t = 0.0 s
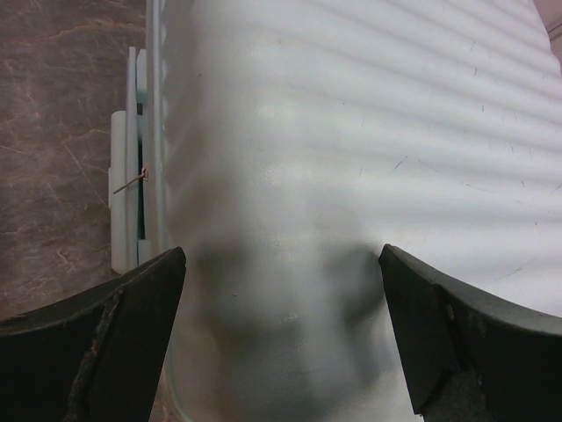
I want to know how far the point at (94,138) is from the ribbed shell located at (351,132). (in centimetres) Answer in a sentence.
Taking depth into account, the point at (94,138) and the ribbed shell located at (351,132) are 28.7 cm apart.
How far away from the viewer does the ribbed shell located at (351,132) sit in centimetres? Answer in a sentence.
The distance from the camera to the ribbed shell located at (351,132) is 19.0 cm.
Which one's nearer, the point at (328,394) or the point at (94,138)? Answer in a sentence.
Of the point at (328,394) and the point at (94,138), nearest the camera position is the point at (328,394).
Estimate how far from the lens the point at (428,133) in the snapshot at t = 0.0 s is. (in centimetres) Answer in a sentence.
Measured from the camera, the point at (428,133) in the snapshot at t = 0.0 s is 22.9 cm away.
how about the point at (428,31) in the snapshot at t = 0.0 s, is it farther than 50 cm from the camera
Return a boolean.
false
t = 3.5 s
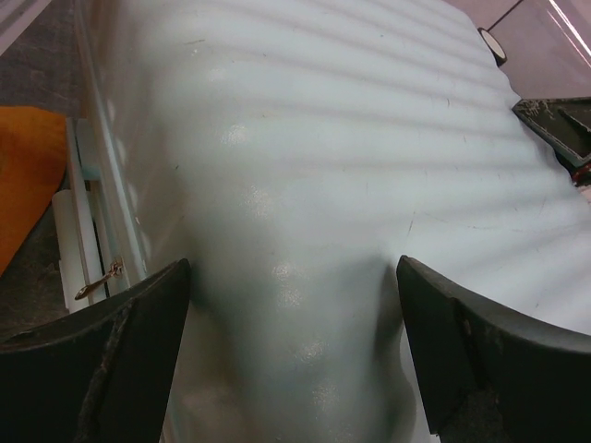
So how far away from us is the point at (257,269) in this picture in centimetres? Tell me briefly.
The point at (257,269) sits 11.8 cm from the camera.
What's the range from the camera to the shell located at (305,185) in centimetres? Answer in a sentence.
The z-distance from the camera to the shell located at (305,185) is 14.0 cm.
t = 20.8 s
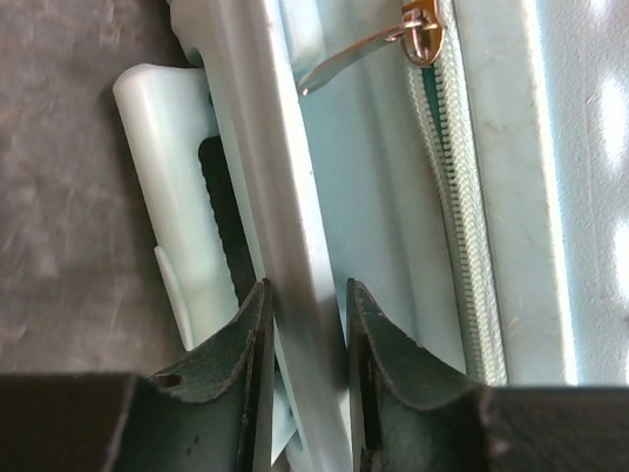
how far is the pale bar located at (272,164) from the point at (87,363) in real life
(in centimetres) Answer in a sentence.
A string stretched from the point at (87,363) to the pale bar located at (272,164) would measure 10.5 cm.
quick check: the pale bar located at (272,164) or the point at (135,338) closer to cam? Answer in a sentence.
Between the pale bar located at (272,164) and the point at (135,338), the one more in the foreground is the pale bar located at (272,164).
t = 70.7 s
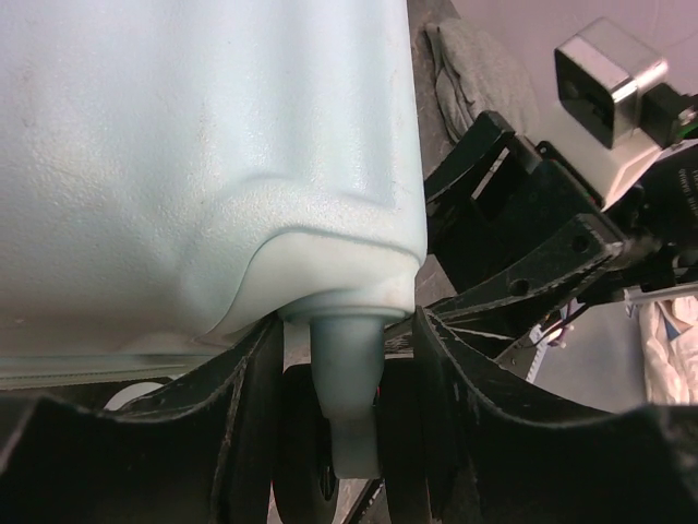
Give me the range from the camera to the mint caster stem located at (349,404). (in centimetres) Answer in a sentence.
The mint caster stem located at (349,404) sits 13.2 cm from the camera.
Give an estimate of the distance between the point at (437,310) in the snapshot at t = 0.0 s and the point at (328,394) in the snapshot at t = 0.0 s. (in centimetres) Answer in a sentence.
A string stretched from the point at (437,310) in the snapshot at t = 0.0 s to the point at (328,394) in the snapshot at t = 0.0 s would measure 7.0 cm.
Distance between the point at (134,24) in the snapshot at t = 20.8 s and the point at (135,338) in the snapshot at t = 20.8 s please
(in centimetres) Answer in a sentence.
The point at (134,24) in the snapshot at t = 20.8 s and the point at (135,338) in the snapshot at t = 20.8 s are 12.8 cm apart.
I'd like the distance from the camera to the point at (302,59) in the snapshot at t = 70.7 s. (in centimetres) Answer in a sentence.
The point at (302,59) in the snapshot at t = 70.7 s has a depth from the camera of 11.9 cm.
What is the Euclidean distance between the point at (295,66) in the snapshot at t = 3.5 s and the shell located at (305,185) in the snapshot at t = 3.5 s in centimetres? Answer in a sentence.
The straight-line distance between the point at (295,66) in the snapshot at t = 3.5 s and the shell located at (305,185) in the snapshot at t = 3.5 s is 6.7 cm.
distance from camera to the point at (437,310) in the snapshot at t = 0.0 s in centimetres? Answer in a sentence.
Looking through the camera, the point at (437,310) in the snapshot at t = 0.0 s is about 9.3 cm away.
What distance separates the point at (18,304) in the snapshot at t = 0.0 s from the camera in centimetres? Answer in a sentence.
The estimated depth of the point at (18,304) in the snapshot at t = 0.0 s from the camera is 28.4 cm.
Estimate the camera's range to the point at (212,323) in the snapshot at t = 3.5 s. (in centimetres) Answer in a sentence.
Measured from the camera, the point at (212,323) in the snapshot at t = 3.5 s is 12.1 cm away.
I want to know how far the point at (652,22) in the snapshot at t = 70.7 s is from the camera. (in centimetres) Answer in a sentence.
The estimated depth of the point at (652,22) in the snapshot at t = 70.7 s from the camera is 61.6 cm.
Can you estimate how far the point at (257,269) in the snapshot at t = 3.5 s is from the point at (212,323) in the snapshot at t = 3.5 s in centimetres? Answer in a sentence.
The distance of the point at (212,323) in the snapshot at t = 3.5 s from the point at (257,269) in the snapshot at t = 3.5 s is about 2.4 cm.
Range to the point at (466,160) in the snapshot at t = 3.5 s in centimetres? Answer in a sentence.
The range from the camera to the point at (466,160) in the snapshot at t = 3.5 s is 23.0 cm.
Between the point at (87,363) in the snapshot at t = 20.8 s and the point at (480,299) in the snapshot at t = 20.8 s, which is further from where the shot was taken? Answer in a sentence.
Checking the point at (480,299) in the snapshot at t = 20.8 s against the point at (87,363) in the snapshot at t = 20.8 s, the farther from the camera turns out to be the point at (87,363) in the snapshot at t = 20.8 s.
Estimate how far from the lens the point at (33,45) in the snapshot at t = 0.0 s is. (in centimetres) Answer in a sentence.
The distance between the lens and the point at (33,45) in the snapshot at t = 0.0 s is 35.2 cm.
